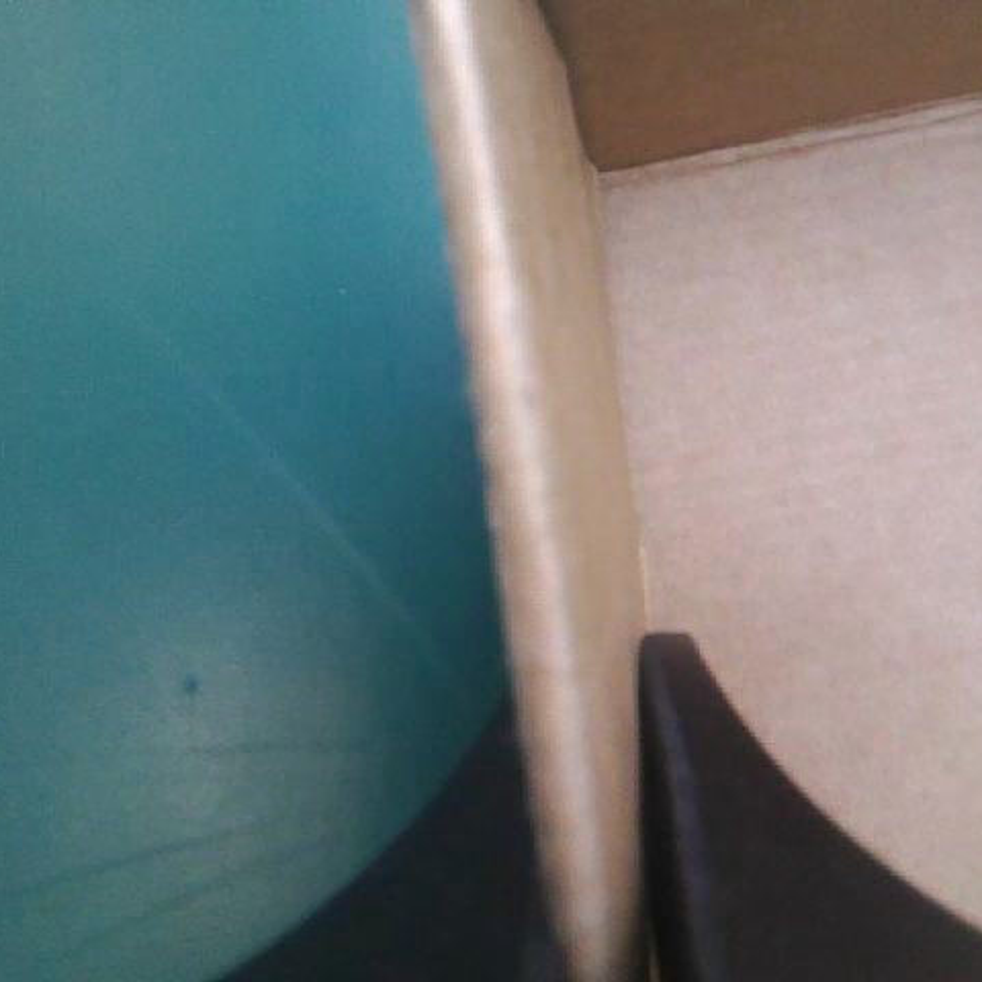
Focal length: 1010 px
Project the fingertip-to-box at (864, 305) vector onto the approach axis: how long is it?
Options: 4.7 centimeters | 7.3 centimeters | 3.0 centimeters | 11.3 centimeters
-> 4.7 centimeters
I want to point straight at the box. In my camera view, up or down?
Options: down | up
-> up
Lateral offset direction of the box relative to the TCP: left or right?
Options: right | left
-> right
